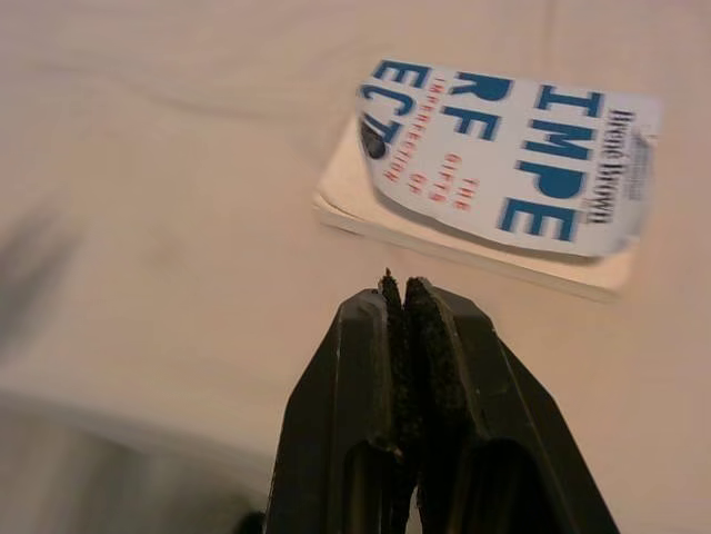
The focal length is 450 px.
Taking depth into account, the point at (x=476, y=18) and the point at (x=467, y=16) are 8 mm apart.
Taking depth into account, the point at (x=30, y=269) and the point at (x=279, y=251) are 204 mm apart.
Taking depth into account, the point at (x=612, y=66) and the point at (x=347, y=90) are 195 mm apart.
Seen from the camera, the point at (x=612, y=66) lies at a depth of 324 mm.
From the lens, the point at (x=467, y=16) is about 367 mm away.
In this image, the depth of the point at (x=279, y=251) is roughly 321 mm.
Between the point at (x=540, y=425) and the point at (x=476, y=18), the nearer to the camera turns out to be the point at (x=540, y=425).
